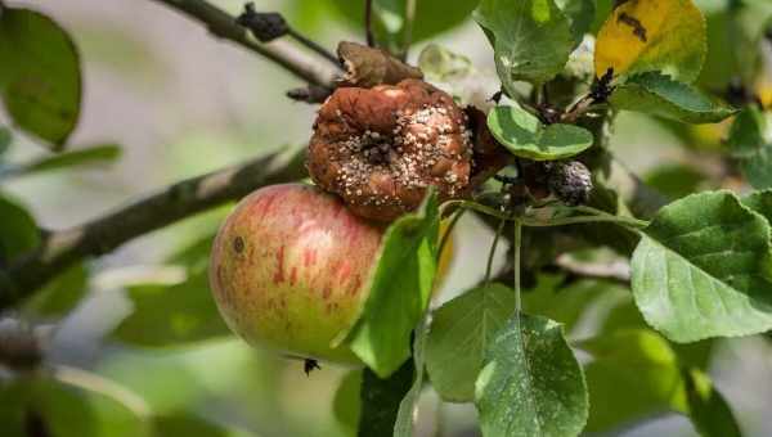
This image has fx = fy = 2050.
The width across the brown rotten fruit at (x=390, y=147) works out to 4.9 cm.
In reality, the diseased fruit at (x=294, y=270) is 5.3 cm wide.
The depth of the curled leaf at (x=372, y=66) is 64.0 cm.
